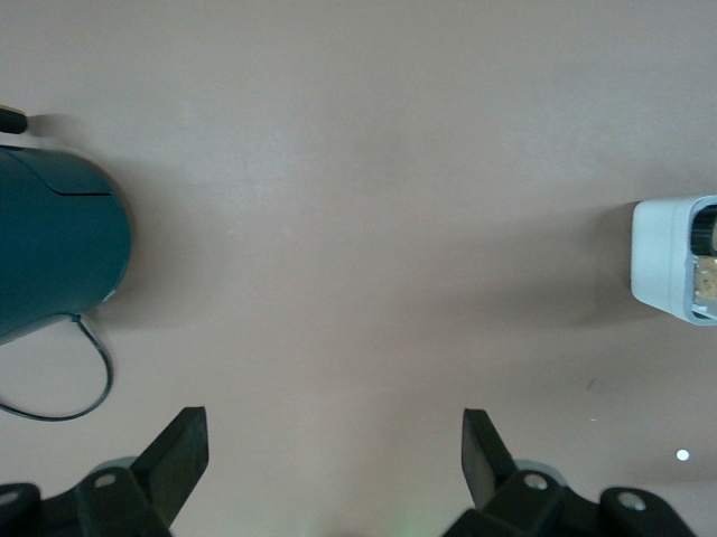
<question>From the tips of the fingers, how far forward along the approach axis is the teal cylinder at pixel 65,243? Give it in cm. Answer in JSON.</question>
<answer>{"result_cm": 31.0}</answer>
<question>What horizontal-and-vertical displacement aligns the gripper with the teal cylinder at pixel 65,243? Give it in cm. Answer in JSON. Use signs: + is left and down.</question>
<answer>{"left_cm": 31.3, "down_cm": -6.8}</answer>
